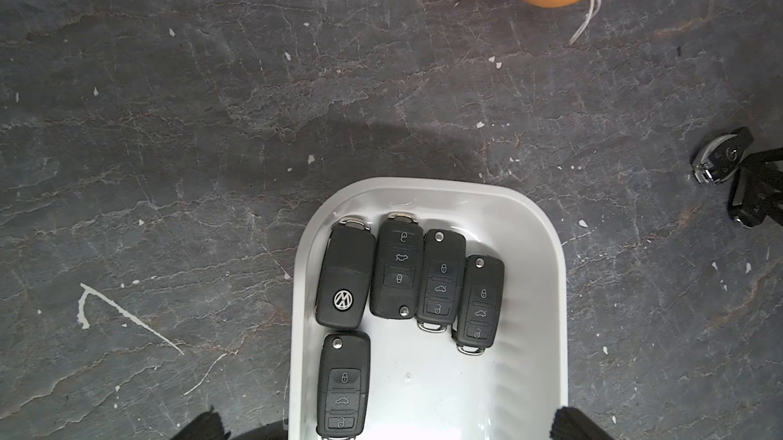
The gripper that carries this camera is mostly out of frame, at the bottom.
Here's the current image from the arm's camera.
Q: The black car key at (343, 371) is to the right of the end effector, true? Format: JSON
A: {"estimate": false}
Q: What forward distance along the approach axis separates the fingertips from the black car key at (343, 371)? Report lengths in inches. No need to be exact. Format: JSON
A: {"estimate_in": 4}
